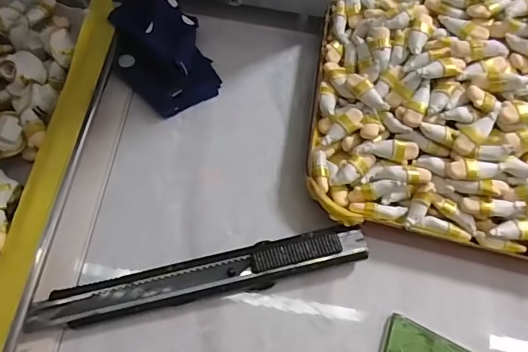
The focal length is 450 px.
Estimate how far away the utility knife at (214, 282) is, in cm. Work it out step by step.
Opposite edges: (23, 322), (366, 240)
Physical span parallel to the image plane ≈ 13.7 cm
Span in the image = √((366 - 23)² + (322 - 240)²) = 353 px
Distance from the camera = focal length × physical span / span in the image = 450 × 13.7 / 353 = 17.5 cm
